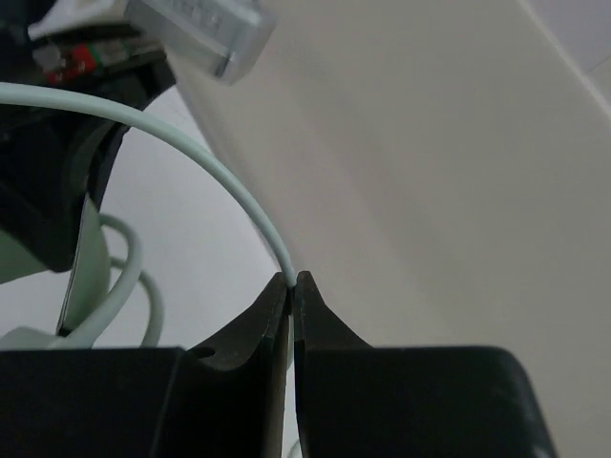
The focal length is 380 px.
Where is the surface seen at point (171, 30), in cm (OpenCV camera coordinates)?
(-4.3, -6.3, 11.7)

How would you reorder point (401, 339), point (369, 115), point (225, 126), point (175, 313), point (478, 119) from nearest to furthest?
point (478, 119) → point (175, 313) → point (369, 115) → point (401, 339) → point (225, 126)

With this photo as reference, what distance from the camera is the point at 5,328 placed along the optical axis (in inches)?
16.35

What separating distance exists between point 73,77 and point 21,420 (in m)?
0.130

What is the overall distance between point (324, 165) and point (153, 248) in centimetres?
31.5

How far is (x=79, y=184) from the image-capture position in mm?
170

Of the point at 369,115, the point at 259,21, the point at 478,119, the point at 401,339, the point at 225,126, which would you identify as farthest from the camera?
the point at 225,126

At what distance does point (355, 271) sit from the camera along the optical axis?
0.677 meters

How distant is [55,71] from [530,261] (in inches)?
21.47

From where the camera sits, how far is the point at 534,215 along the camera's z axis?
1.594ft

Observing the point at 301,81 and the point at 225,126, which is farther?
the point at 225,126

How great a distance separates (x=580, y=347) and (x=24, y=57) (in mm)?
615

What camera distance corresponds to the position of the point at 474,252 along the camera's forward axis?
1.779 feet

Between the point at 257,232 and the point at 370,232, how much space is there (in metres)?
0.229

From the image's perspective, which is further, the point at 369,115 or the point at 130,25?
the point at 369,115

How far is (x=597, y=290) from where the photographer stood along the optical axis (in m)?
0.462

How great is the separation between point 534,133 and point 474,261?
189mm

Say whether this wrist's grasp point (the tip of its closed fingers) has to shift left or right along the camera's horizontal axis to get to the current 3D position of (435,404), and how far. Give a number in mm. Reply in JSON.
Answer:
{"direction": "right", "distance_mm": 16}

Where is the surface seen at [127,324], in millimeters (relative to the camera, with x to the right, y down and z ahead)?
(-240, 124, 500)

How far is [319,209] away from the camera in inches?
27.42

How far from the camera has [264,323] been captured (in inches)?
3.63

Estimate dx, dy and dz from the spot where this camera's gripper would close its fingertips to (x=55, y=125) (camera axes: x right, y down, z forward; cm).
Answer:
(-9.6, -6.2, 0.1)

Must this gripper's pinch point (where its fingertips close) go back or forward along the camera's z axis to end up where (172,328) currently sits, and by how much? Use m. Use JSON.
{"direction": "forward", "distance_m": 0.387}

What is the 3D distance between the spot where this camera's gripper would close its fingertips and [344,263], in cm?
54.6

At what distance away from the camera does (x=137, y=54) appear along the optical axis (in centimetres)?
14.0

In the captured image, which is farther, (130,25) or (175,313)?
(175,313)

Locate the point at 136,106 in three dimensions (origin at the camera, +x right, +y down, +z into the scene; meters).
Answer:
(-0.074, -0.054, 0.162)
